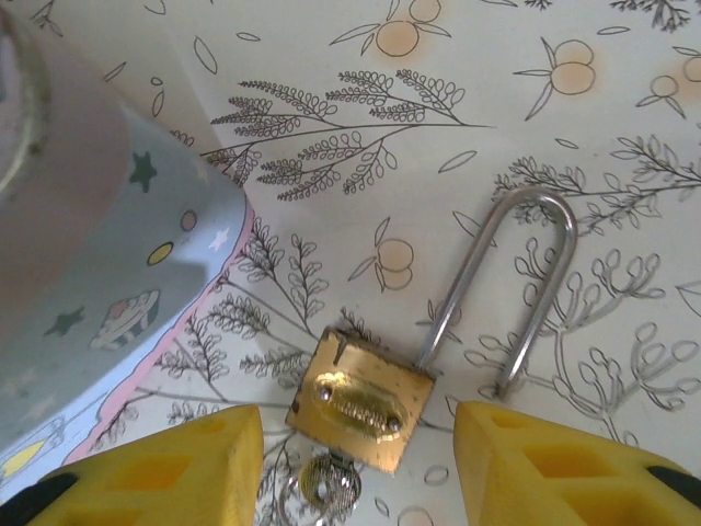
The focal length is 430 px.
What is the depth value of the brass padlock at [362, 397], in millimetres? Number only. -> 107
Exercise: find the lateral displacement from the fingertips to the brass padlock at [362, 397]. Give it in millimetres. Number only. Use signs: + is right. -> +1
